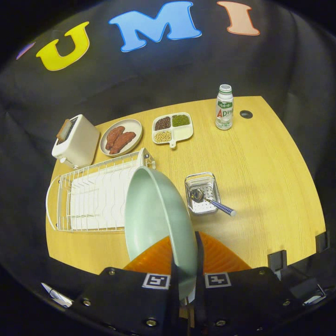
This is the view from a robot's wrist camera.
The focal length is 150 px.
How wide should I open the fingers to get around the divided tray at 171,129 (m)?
0.154 m

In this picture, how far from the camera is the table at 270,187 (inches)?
16.2 in

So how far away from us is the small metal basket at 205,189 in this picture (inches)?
15.6 in

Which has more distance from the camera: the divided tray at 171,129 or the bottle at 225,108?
The divided tray

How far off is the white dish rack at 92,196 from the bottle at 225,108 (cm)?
55.1 cm

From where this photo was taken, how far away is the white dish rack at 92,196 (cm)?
45.6 cm

